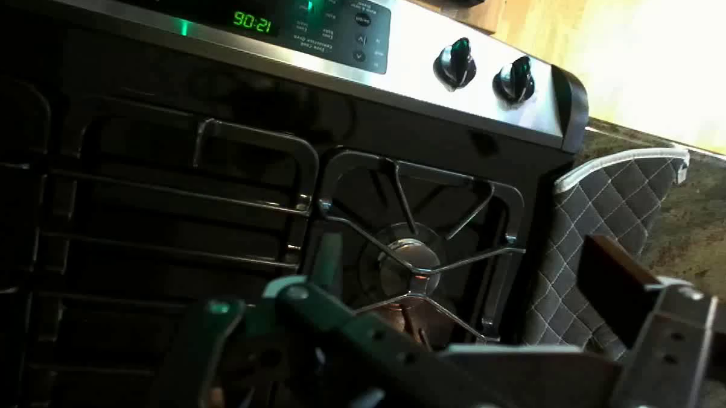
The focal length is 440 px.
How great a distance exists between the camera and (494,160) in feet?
1.543

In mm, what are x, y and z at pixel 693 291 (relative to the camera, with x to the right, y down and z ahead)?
(86, 23, 114)

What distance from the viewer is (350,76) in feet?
1.357

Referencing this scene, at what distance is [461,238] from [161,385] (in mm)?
432

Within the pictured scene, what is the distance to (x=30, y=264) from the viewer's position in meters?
0.375

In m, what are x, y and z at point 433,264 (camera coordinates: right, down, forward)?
(0.074, 0.064, 0.468)

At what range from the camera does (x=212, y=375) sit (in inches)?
3.40

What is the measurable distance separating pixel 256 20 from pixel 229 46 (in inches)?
1.29

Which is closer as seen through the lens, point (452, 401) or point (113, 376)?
point (452, 401)

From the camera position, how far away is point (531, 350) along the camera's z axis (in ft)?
0.316

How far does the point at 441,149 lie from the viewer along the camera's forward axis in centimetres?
45.4

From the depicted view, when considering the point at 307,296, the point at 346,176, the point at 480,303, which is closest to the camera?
the point at 307,296

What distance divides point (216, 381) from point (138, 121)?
351 millimetres

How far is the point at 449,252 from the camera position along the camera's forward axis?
1.608 ft

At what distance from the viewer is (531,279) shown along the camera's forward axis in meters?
0.509

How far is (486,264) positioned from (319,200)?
0.684 feet

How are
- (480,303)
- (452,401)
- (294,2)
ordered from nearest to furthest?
(452,401), (294,2), (480,303)

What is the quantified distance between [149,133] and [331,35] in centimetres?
18.1

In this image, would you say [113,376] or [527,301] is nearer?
[113,376]

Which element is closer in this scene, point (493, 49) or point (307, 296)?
point (307, 296)

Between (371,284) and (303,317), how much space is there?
0.378 m

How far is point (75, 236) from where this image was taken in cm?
38.1

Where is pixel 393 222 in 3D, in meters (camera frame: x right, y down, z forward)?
(0.033, 0.020, 0.468)
